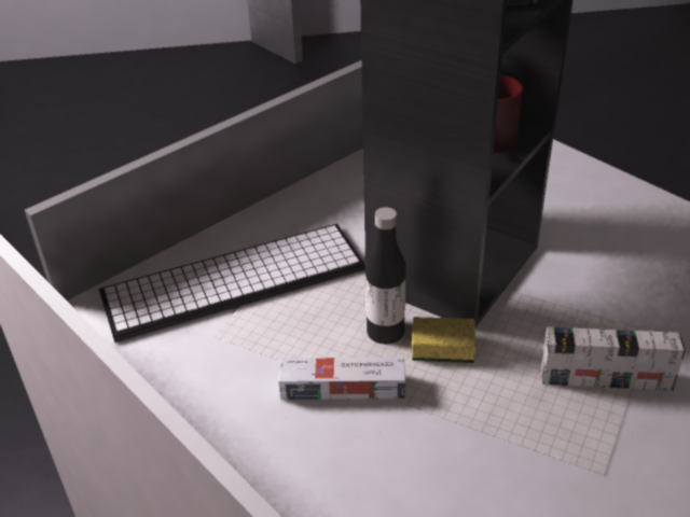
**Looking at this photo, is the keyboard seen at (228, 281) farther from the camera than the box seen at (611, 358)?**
yes

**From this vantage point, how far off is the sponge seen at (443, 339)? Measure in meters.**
Depth: 1.30 meters.

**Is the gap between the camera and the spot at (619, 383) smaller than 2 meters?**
yes

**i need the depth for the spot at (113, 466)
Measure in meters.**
Roughly 1.23 meters.

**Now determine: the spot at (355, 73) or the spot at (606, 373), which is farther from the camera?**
The spot at (355, 73) is the more distant one.

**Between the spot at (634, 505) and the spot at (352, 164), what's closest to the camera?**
It looks like the spot at (634, 505) is nearer.

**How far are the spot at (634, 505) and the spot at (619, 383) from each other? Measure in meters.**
The distance is about 0.20 meters.

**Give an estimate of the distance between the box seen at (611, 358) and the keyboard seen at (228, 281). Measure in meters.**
About 0.62 meters apart.

